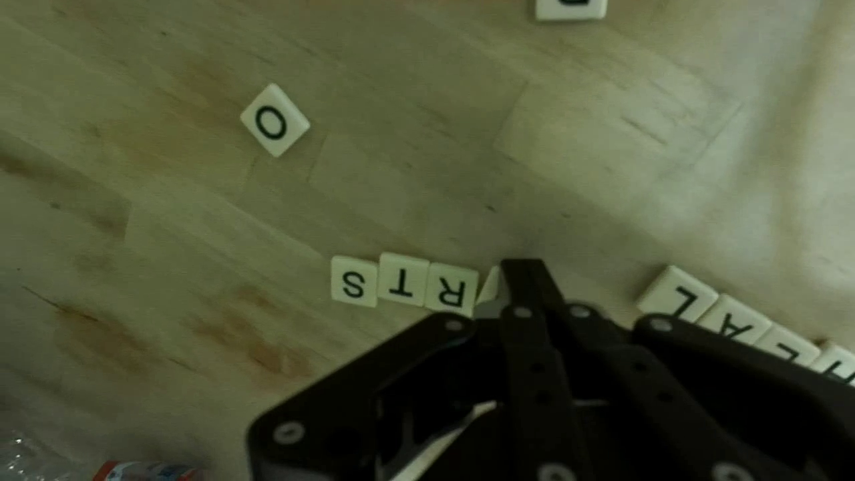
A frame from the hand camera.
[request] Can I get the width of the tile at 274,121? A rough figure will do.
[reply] 2 cm.
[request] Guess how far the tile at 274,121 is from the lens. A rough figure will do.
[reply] 17 cm.
